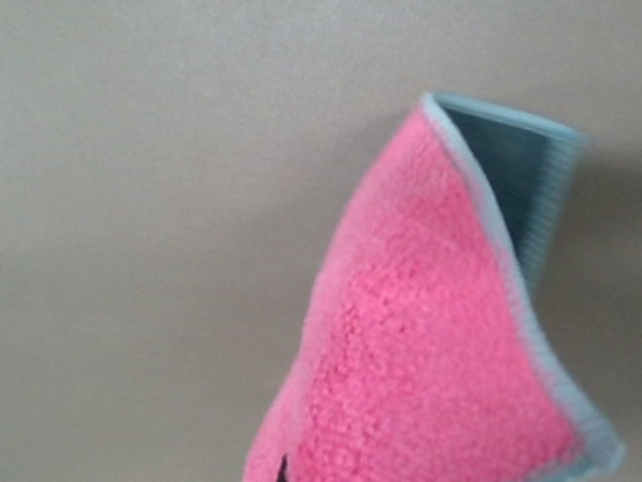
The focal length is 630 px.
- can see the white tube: Nope
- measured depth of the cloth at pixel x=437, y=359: 0.129m
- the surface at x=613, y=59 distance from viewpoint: 0.233m
